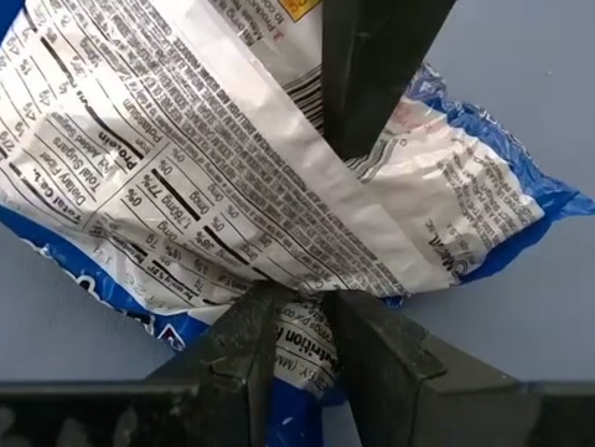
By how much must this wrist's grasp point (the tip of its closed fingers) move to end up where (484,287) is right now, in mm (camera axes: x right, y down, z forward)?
(51, -2, 7)

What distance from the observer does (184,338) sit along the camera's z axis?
92 mm

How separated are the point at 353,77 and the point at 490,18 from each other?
0.127 m

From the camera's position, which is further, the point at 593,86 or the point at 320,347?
the point at 593,86

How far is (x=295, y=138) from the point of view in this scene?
8.2 cm

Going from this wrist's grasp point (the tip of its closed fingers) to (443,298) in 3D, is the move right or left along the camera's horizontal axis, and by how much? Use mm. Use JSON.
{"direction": "right", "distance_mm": 38}

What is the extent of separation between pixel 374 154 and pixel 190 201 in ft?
0.143

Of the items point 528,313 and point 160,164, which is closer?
point 160,164

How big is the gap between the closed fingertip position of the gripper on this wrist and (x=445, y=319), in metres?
0.038

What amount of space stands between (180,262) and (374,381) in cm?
5.0

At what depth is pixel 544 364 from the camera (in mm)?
110

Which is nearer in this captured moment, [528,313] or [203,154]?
[203,154]

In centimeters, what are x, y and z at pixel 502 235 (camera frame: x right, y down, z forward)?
(4.8, 0.3, 9.9)

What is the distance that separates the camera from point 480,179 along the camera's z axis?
9.7 centimetres

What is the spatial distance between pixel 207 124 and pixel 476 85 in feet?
0.373

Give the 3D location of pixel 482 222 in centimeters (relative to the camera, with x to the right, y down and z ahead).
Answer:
(4.3, 0.0, 9.8)

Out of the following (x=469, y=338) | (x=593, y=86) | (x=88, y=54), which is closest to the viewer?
(x=88, y=54)

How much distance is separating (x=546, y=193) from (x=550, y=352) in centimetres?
4.4

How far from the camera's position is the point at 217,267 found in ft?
0.319

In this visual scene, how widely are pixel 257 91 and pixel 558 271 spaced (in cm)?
10.3

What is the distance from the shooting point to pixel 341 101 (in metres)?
0.080

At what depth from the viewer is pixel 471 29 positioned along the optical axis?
0.538 feet

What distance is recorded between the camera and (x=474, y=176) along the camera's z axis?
0.317 ft

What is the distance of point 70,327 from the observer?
0.095m

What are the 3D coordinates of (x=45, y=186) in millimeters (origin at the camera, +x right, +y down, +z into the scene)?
(-53, -8, 80)

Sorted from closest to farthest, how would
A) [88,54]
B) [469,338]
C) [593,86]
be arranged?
[88,54] < [469,338] < [593,86]

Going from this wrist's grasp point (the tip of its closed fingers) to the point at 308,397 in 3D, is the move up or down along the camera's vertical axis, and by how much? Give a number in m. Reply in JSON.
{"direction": "down", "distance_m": 0.020}
